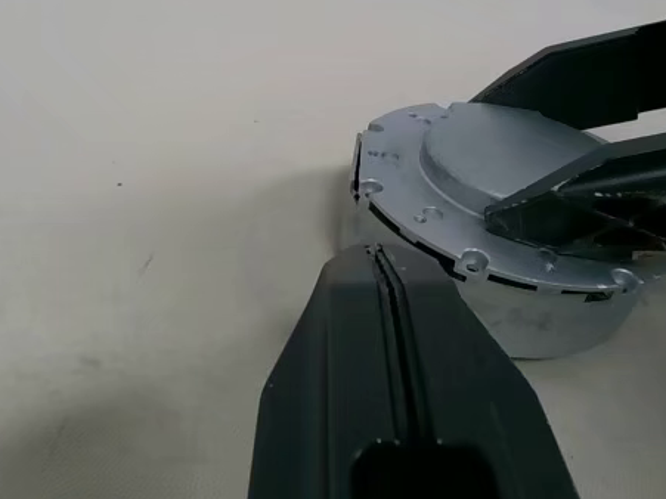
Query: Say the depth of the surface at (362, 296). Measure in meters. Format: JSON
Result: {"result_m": 0.075}
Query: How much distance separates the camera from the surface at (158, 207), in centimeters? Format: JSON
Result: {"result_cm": 18.2}
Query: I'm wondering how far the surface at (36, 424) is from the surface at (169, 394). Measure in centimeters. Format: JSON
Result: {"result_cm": 2.8}
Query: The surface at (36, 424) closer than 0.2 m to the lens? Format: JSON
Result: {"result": true}
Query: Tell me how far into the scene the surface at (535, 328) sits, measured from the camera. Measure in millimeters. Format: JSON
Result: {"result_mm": 142}
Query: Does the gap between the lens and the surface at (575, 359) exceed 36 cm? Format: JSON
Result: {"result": false}
